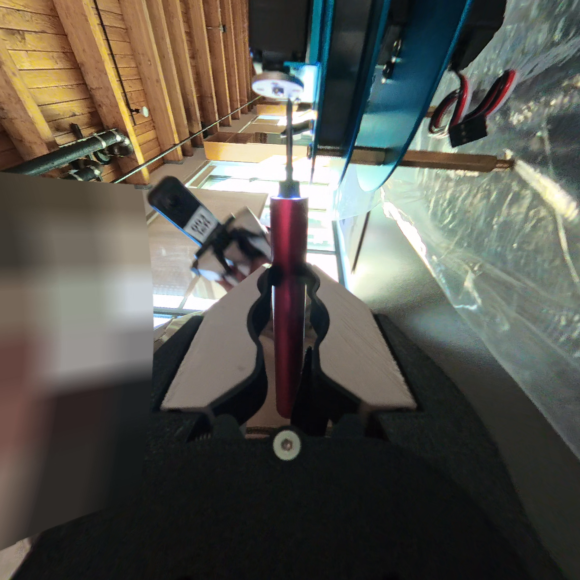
Given the surface at (193, 293) and the surface at (465, 262), return the one closer to the camera. The surface at (465, 262)
Given the surface at (163, 492) and the surface at (296, 282), return the one closer to the camera. The surface at (163, 492)
Given the surface at (391, 199) and the surface at (42, 8), return the one closer to the camera. The surface at (391, 199)
what is distance of the surface at (398, 62) to the camera
[cm] 6.8 centimetres
What is the direct line distance between the surface at (42, 8) and the surface at (391, 199)? [cm] 412.6 centimetres
